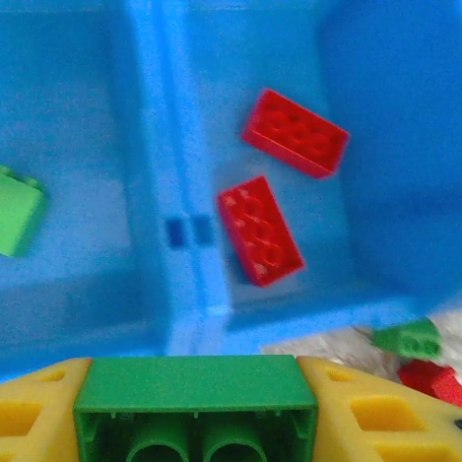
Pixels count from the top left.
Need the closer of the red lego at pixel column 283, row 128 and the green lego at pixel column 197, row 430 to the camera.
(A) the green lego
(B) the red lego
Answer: (A) the green lego
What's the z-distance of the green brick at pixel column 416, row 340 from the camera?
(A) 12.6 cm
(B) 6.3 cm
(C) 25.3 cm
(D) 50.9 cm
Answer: (C) 25.3 cm
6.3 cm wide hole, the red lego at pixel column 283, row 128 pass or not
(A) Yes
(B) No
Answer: (A) Yes
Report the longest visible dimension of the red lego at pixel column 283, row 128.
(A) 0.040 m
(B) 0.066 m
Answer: (B) 0.066 m
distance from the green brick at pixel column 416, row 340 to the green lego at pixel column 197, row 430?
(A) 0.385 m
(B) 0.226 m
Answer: (B) 0.226 m
